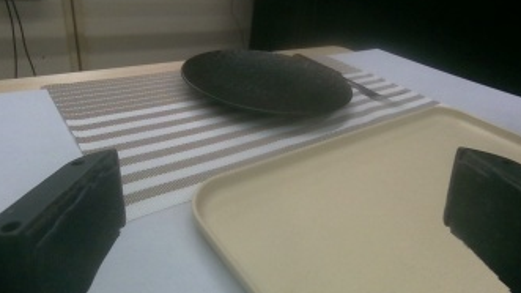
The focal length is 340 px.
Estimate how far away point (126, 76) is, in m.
0.426
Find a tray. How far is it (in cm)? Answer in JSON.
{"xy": [318, 219], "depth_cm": 23.6}
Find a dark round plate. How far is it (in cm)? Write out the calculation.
Pixel: (262, 81)
Endpoints: (183, 72), (351, 92)
Span in pixels = √((351 − 183)² + (92 − 72)²) = 169 px
Physical span ≈ 20.0 cm
Depth = focal length × physical span / span in pixels = 340 × 20.0 / 169 = 40.2 cm
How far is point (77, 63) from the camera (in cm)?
137.5
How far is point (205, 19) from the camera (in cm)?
165.0
